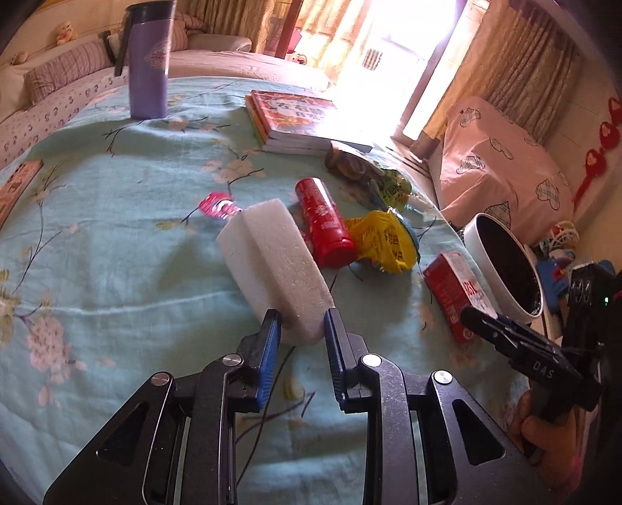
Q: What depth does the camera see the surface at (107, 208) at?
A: around 0.168 metres
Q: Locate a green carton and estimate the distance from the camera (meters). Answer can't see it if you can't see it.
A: can't see it
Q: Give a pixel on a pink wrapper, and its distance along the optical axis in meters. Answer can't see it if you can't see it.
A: (216, 204), 0.177 metres
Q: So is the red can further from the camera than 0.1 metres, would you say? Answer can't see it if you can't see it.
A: yes
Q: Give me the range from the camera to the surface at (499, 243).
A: around 0.339 metres
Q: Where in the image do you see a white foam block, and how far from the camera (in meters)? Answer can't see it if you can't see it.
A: (272, 253), 0.129 metres
